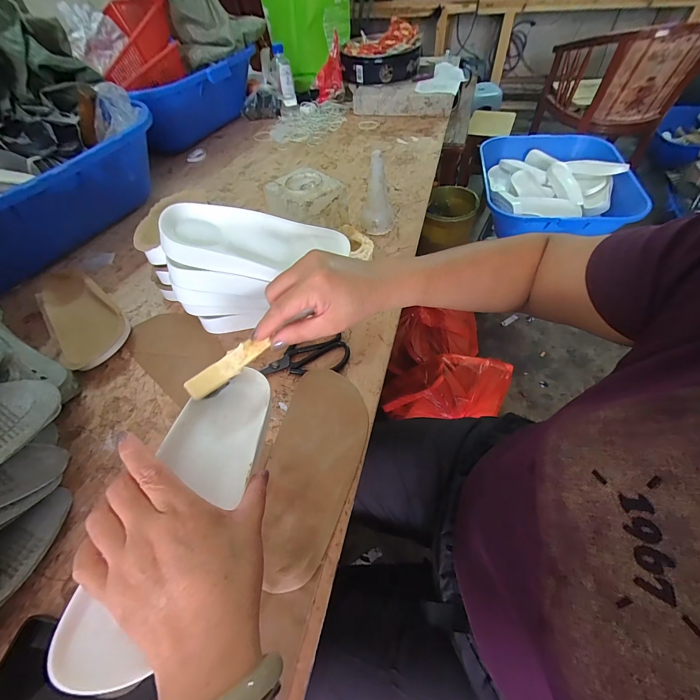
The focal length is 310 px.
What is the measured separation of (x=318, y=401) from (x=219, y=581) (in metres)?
0.247

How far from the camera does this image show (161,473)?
21.7cm

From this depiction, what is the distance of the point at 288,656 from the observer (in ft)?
0.911

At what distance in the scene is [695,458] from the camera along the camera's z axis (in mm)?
163

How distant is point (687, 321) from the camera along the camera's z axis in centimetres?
20.0

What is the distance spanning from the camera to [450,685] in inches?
14.00

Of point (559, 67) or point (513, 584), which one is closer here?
point (513, 584)

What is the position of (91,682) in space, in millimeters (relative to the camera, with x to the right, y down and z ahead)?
(-156, 200, 188)

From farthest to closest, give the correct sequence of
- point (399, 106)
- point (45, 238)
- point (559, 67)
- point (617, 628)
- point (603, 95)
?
point (559, 67) → point (603, 95) → point (399, 106) → point (45, 238) → point (617, 628)

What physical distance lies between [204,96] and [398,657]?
4.120 ft

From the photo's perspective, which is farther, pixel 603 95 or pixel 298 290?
pixel 603 95

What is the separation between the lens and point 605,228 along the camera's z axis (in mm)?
1049

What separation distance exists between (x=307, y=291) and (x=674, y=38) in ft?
7.611

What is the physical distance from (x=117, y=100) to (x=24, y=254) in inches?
13.78

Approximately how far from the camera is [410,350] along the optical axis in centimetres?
107.8

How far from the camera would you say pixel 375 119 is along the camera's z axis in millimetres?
979

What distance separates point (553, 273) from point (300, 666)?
1.447 feet

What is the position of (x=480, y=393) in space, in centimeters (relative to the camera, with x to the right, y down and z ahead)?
(39.1, 13.1, 93.5)

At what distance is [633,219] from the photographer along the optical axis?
101.5 cm

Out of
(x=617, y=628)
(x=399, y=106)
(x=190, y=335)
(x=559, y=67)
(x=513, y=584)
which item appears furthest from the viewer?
(x=559, y=67)

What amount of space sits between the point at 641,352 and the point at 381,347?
0.960 feet

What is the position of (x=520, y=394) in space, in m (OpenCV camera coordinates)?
(0.629, 0.165, 1.155)

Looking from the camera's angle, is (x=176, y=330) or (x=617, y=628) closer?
(x=617, y=628)
